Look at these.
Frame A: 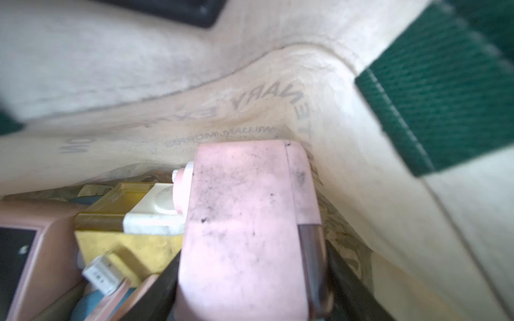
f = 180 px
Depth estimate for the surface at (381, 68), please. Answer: 6.1 cm.
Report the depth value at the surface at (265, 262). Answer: 7.5 cm.
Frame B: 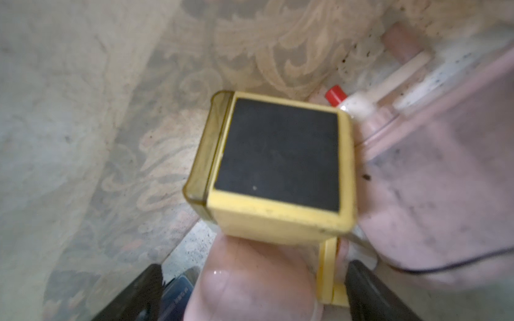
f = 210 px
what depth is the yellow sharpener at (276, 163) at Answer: 7.0 cm.
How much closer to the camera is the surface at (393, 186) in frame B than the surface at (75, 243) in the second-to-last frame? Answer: 4.9 cm.
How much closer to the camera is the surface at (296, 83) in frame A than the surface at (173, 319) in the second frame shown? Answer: 6.8 cm.
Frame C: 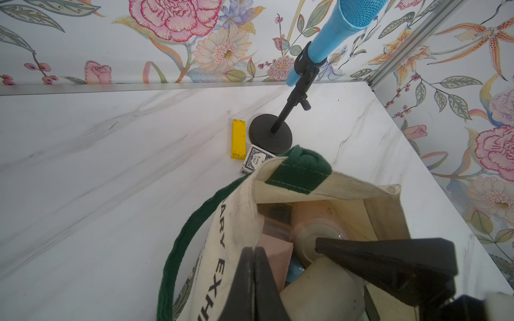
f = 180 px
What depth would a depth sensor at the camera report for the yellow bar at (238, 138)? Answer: 39.9 cm.
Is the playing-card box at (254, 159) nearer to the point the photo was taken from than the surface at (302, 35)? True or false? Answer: True.
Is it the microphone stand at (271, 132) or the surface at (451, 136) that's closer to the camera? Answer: The microphone stand at (271, 132).
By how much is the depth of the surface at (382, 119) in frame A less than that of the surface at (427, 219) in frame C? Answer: 42.1 cm.
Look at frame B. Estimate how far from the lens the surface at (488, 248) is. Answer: 7.2 cm.
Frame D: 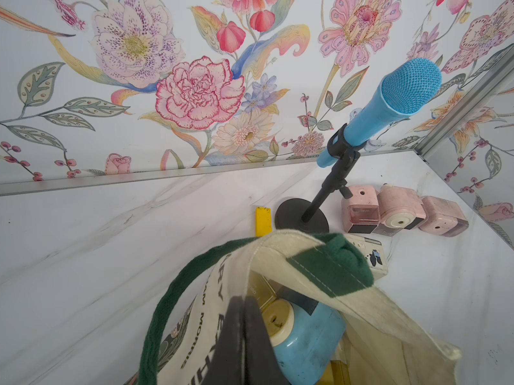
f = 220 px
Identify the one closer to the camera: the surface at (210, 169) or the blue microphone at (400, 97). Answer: The blue microphone at (400, 97).
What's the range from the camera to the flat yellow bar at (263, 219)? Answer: 42.0 cm.
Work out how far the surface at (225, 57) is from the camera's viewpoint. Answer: 33.9 cm.
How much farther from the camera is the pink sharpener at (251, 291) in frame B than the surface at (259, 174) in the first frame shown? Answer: 2.5 cm.
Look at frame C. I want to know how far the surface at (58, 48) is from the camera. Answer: 31.9 cm.
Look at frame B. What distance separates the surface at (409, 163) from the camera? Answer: 7.7 cm.
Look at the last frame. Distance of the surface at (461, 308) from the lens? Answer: 42.7 cm.
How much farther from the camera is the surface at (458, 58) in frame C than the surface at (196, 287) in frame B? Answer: 41.9 cm.
